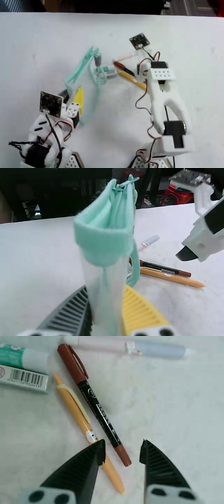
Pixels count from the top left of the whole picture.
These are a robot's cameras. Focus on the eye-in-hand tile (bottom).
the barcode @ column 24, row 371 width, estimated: 0.4 inches.
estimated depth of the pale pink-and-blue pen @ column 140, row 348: 7.4 inches.
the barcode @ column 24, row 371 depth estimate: 6.2 inches.
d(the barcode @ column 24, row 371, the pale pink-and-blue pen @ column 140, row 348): 5.1 inches.
